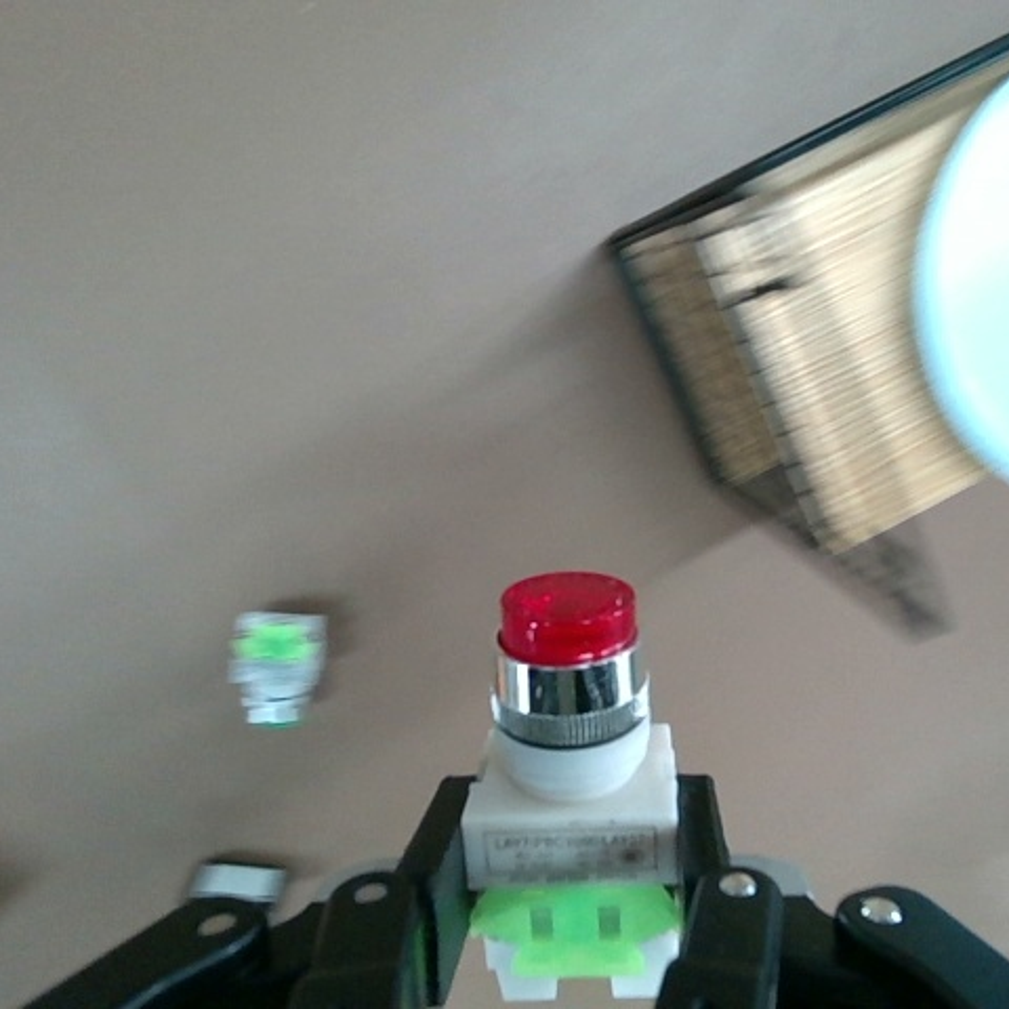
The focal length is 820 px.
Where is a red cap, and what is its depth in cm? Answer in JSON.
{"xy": [568, 621], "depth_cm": 13.6}
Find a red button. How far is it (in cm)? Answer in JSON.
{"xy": [570, 696], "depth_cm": 13.6}
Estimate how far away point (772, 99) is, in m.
0.453
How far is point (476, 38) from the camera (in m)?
0.418
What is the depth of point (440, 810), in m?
0.145
